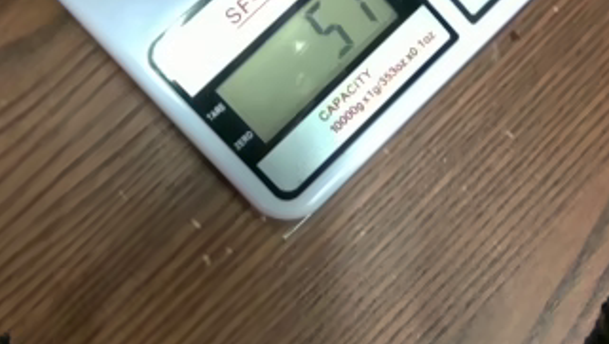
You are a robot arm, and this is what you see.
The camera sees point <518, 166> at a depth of 188 mm.
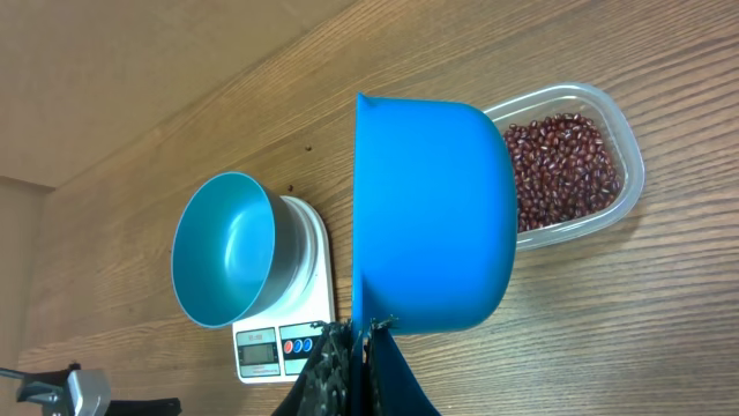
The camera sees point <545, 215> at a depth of 292 mm.
